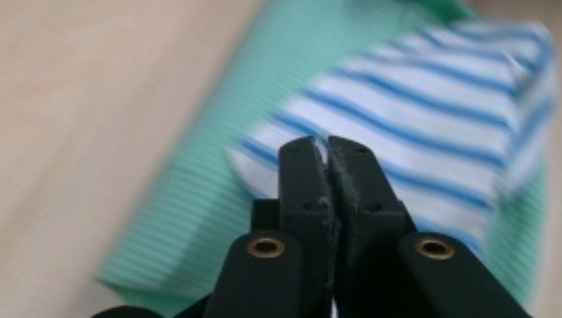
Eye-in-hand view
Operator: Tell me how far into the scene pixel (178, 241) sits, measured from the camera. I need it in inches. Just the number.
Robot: 6.2
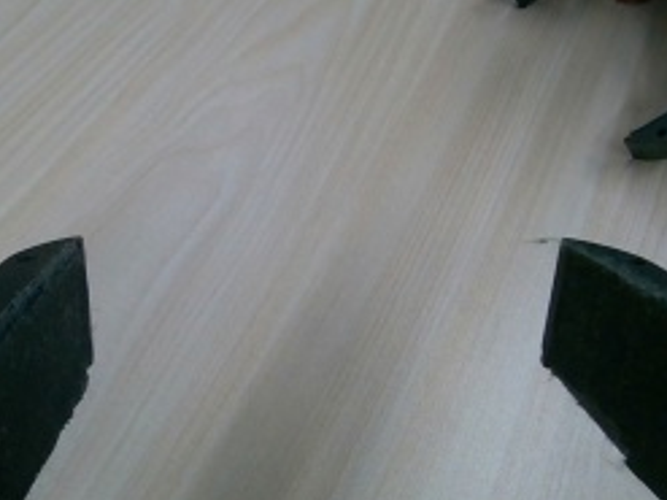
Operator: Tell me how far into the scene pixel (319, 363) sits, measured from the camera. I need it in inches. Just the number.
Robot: 7.5
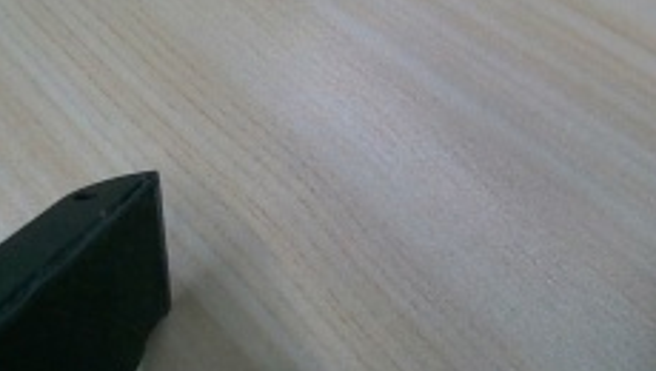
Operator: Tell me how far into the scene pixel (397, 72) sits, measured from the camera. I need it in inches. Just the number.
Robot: 4.6
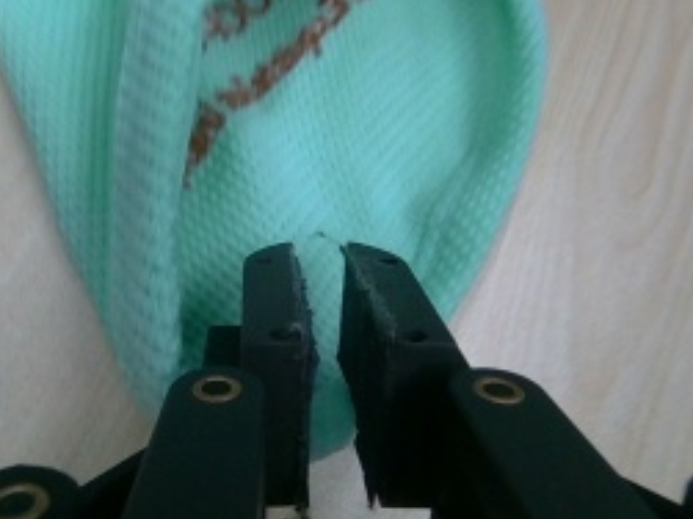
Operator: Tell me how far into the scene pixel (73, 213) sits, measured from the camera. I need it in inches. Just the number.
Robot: 4.2
